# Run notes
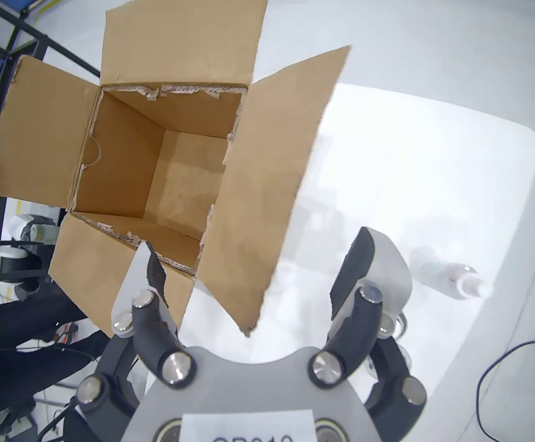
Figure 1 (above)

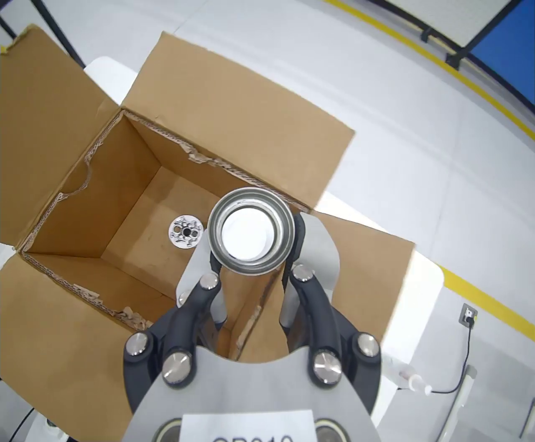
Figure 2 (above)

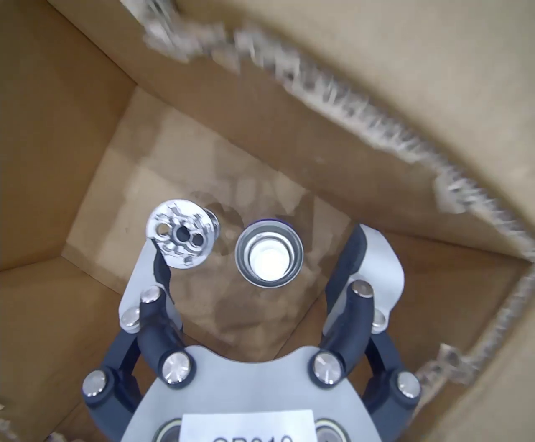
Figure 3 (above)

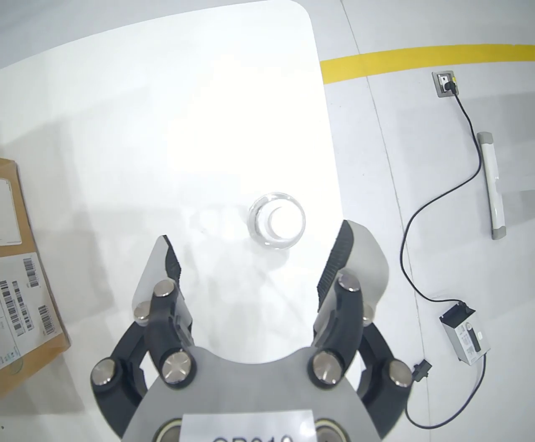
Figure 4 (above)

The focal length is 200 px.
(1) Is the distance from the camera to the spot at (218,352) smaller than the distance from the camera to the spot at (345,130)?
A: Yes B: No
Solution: A
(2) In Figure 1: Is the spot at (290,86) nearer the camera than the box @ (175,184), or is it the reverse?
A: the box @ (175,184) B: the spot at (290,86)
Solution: B
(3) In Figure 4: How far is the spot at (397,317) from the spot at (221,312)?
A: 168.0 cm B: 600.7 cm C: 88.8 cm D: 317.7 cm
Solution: C
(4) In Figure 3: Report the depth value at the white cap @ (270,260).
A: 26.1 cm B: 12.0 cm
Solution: B
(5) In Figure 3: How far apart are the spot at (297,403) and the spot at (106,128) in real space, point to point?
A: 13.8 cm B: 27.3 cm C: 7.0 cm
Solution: B
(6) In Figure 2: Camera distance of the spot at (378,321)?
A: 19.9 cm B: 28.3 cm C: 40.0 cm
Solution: A
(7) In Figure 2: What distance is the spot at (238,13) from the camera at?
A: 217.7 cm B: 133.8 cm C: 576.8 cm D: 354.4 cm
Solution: B
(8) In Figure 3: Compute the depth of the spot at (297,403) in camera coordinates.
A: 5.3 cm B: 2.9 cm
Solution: A
